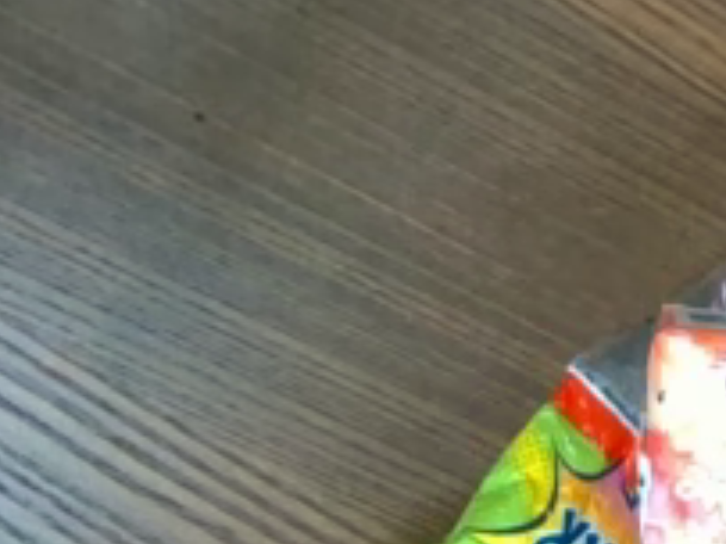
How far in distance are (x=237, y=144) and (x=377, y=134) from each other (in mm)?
30

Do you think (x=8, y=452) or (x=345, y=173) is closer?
(x=345, y=173)

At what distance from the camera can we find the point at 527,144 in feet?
0.826

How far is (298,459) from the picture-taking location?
27.0cm

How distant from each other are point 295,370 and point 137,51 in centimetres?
7.5

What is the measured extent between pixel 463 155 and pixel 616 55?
0.130 ft

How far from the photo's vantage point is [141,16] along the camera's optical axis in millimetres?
261

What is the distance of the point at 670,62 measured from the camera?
0.244 meters

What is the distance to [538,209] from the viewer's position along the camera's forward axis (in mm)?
253

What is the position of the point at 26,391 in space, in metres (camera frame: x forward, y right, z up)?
(0.278, -0.071, -0.026)

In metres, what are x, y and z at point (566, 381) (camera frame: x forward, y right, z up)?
(0.253, 0.045, -0.024)

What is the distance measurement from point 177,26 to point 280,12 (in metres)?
0.022

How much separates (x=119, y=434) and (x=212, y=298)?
0.037 meters

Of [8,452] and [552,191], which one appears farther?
[8,452]

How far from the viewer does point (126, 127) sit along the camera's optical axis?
0.265 m

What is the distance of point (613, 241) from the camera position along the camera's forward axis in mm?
251

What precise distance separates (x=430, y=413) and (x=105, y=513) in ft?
0.250

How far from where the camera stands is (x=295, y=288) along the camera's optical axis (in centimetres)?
26.5

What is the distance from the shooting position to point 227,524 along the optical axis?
0.903ft

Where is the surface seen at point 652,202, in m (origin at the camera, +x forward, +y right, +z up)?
(0.249, 0.063, 0.015)
